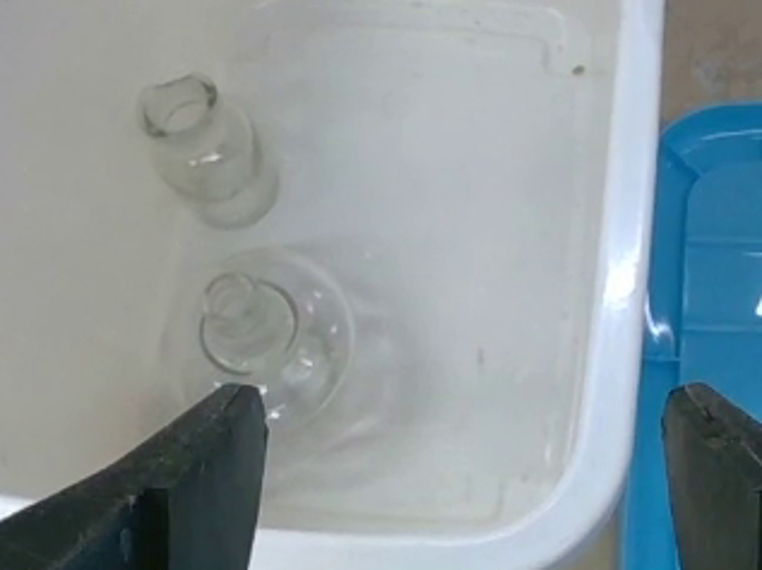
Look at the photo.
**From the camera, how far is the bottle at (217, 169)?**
Roughly 44.5 cm from the viewpoint.

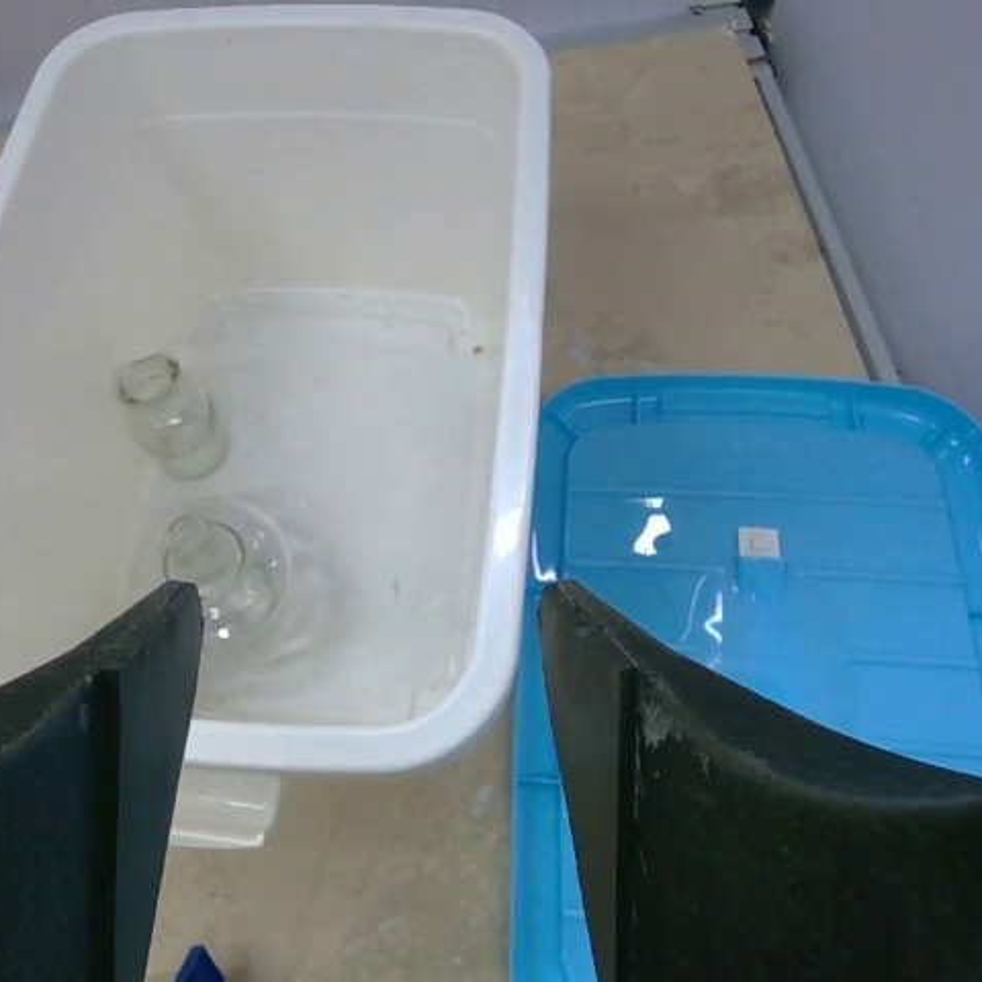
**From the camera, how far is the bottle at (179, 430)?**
Roughly 45.8 cm from the viewpoint.

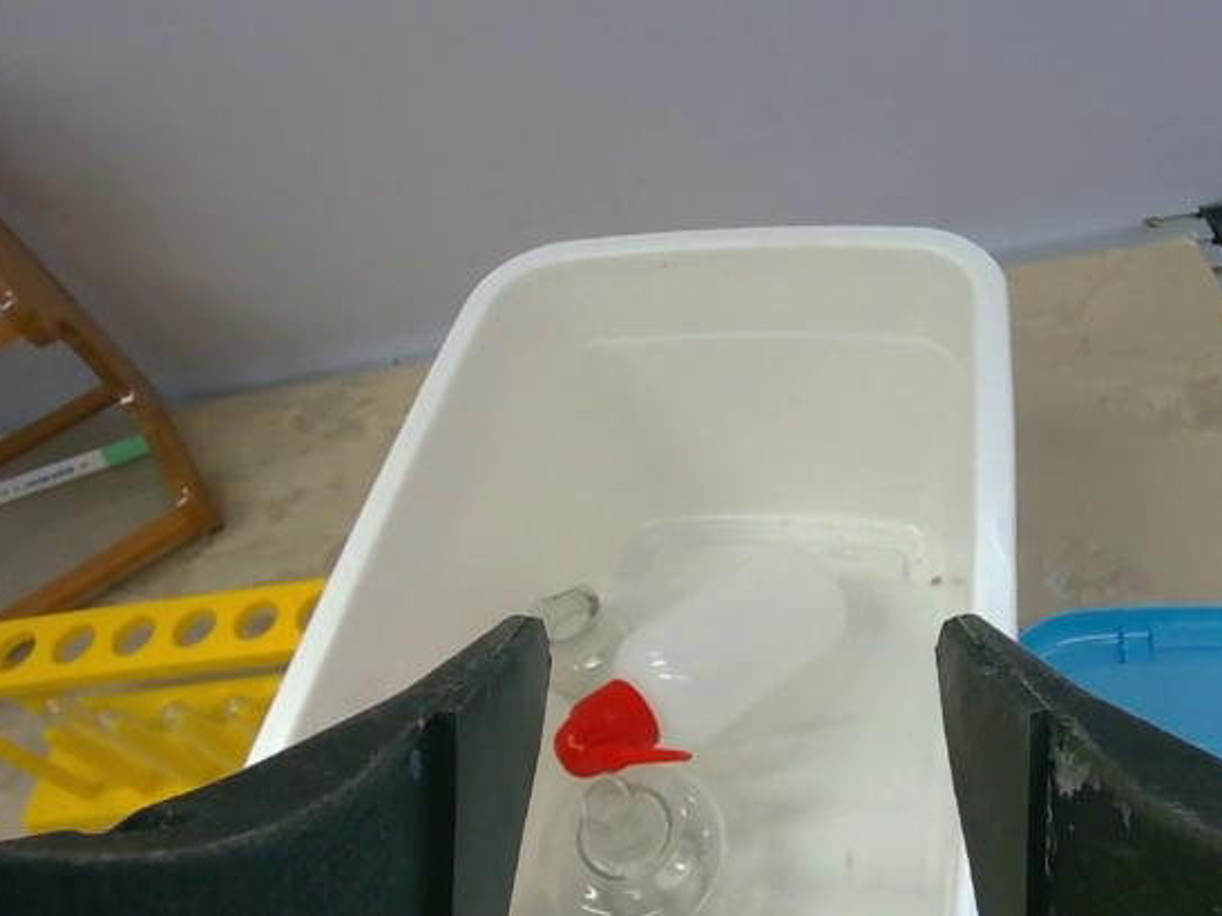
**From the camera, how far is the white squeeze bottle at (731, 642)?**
Roughly 42.4 cm from the viewpoint.

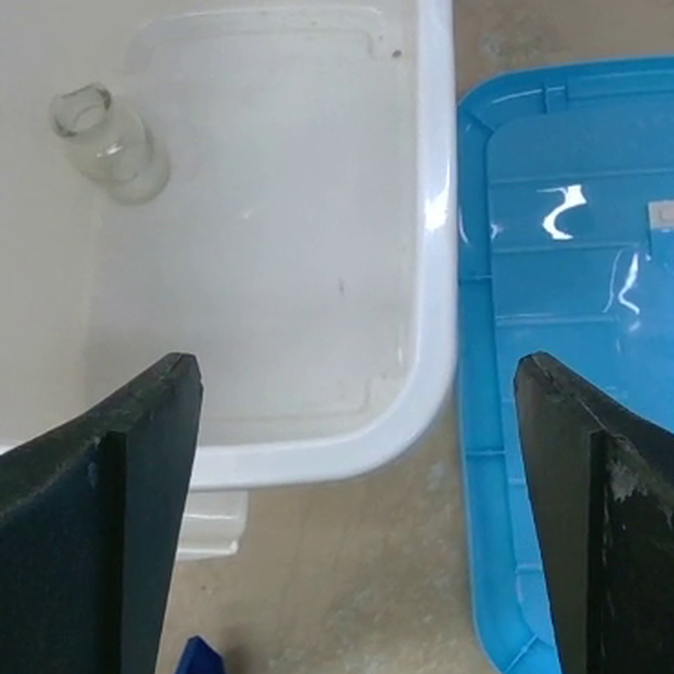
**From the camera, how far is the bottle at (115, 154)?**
Roughly 41.8 cm from the viewpoint.

